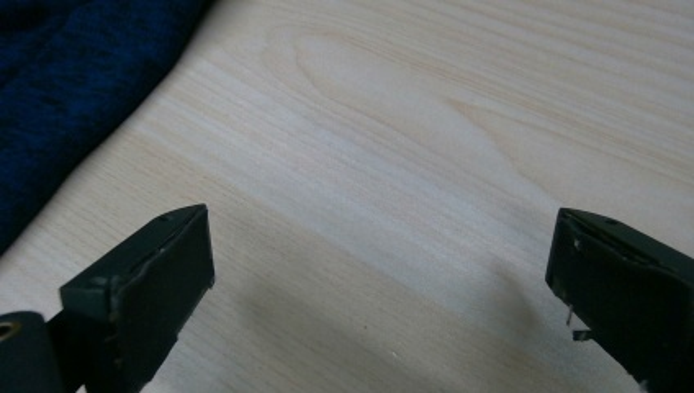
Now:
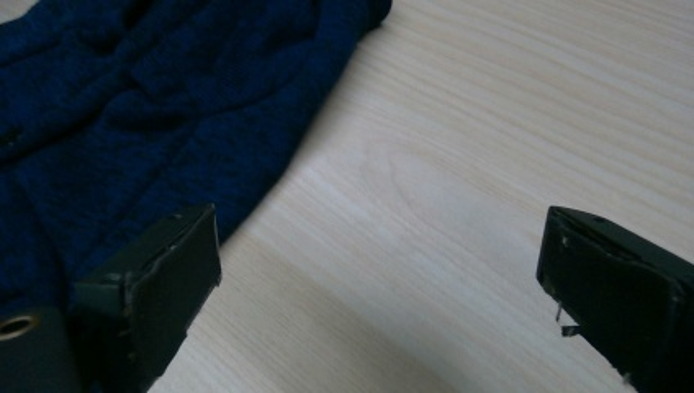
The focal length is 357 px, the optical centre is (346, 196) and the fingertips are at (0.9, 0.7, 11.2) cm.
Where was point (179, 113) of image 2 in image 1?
[41, 6]
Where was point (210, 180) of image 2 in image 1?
[82, 76]
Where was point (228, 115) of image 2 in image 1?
[99, 2]
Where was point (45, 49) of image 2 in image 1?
out of view
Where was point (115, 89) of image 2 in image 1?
out of view
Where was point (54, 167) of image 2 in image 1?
out of view
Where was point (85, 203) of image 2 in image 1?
out of view
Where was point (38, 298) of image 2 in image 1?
out of view
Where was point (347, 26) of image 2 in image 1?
out of view
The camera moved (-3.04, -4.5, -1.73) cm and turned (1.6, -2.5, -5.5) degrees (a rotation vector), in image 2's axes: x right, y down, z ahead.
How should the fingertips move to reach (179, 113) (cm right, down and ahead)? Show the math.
Match in image 1: (41, 6)
Lens distortion: small
Without the rotation = (41, 6) rotated by (-1.6, 2.5, 5.5) degrees = (89, -1)
Disparity in y = -1 - 113 = -114 px
Pixels from centre = -1 - 196 = -197 px
Depth = (focal length × move down - pixels from centre × move ahead) / disparity = (357 × (-4.5) - (-197) × (-1.73)) / (-114) = (-1606.5 - 340.81) / (-114) = -1947.31 / (-114) = 17.1 cm
Right of the camera = (x - centre x) × depth / focal length = (179 - 346) × 17.1 / 357 = -8.0 cm
Down from the camera = (y - centre y) × depth / focal length = (113 - 196) × 17.1 / 357 = -4.0 cm
Offset = (right, down, depth) - fingertips = (-8.0, -4.0, 17.1) - (0.9, 0.7, 11.2) = (-8.9, -4.7, 5.9) cm
Would closing now pinch that exact spot? no
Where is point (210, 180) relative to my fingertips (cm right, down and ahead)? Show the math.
Match in image 1: (82, 76)
Lens distortion: small
Without the rotation = (82, 76) rotated by (-1.6, 2.5, 5.5) degrees = (119, 67)
Disparity in y = 67 - 180 = -113 px
Pixels from centre = 67 - 196 = -129 px
Depth = (focal length × move down - pixels from centre × move ahead) / disparity = (357 × (-4.5) - (-129) × (-1.73)) / (-113) = (-1606.5 - 223.17) / (-113) = -1829.67 / (-113) = 16.2 cm
Right of the camera = (x - centre x) × depth / focal length = (210 - 346) × 16.2 / 357 = -6.2 cm
Down from the camera = (y - centre y) × depth / focal length = (180 - 196) × 16.2 / 357 = -0.7 cm
Offset = (right, down, depth) - fingertips = (-6.2, -0.7, 16.2) - (0.9, 0.7, 11.2) = (-7.1, -1.4, 5.0) cm
Would closing now pinch that exact spot? no
